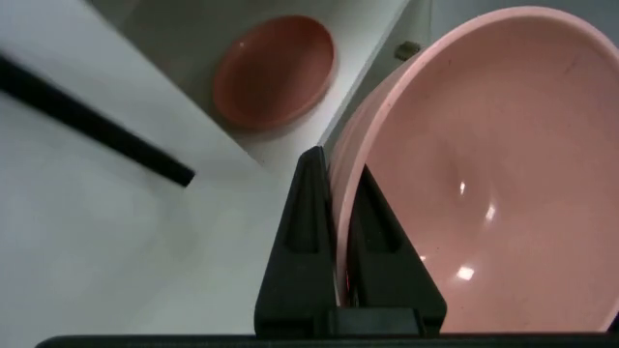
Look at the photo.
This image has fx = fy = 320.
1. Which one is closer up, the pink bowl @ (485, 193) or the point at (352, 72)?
the pink bowl @ (485, 193)
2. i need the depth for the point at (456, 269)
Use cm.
about 16.7 cm
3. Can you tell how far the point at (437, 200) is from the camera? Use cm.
about 16.4 cm
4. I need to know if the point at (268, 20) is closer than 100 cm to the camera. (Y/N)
Y
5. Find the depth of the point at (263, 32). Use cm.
about 42.5 cm
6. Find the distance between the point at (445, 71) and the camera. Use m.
about 0.126 m
